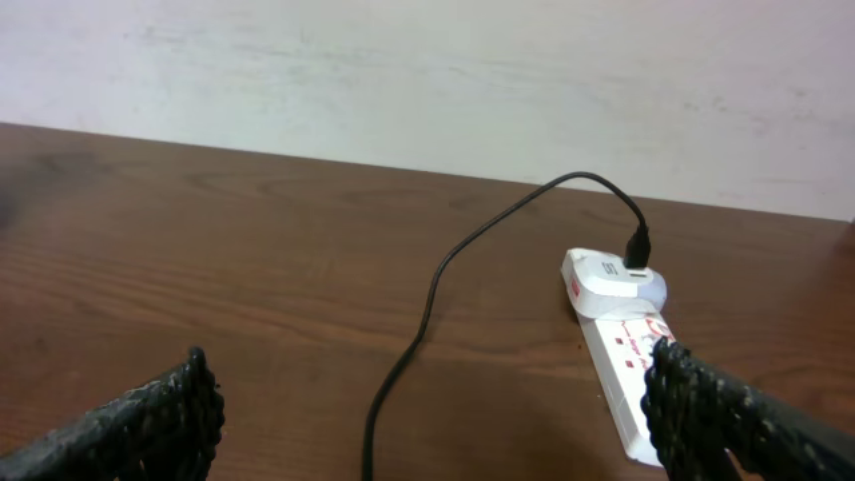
Along the gripper's pointing direction, how far is the fingertip plane from the white adapter at (x=619, y=294) (cm)?
=> The forward offset of the white adapter at (x=619, y=294) from the gripper's fingertips along the gripper's axis is 20.8 cm.
To grab the white adapter at (x=619, y=294), do I steer left or right?
=> To reach the white adapter at (x=619, y=294), the hand has to go right.
